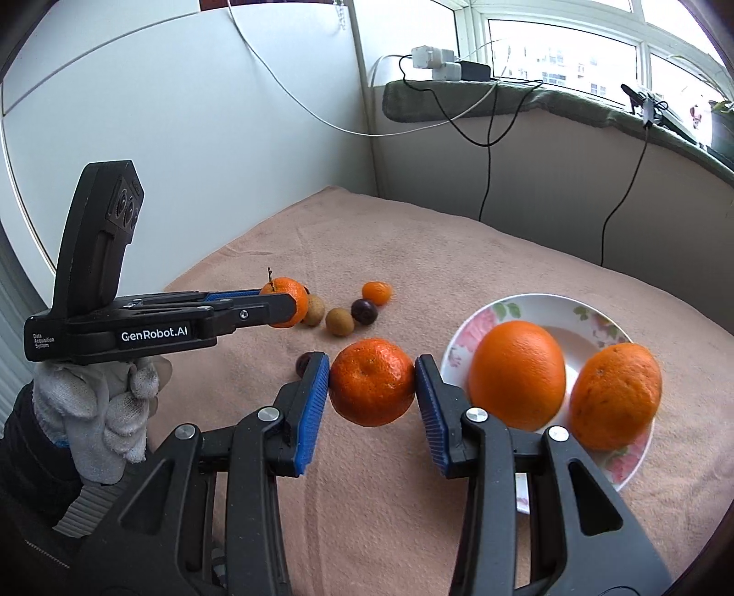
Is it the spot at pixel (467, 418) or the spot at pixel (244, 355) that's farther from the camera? In this photo, of the spot at pixel (467, 418) and the spot at pixel (244, 355), the more distant one is the spot at pixel (244, 355).
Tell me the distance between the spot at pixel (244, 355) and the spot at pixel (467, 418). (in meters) The segment joining the spot at pixel (244, 355) and the spot at pixel (467, 418) has a length of 0.230m.
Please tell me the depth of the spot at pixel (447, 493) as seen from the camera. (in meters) The distance between the lens and the spot at pixel (447, 493) is 0.138m.
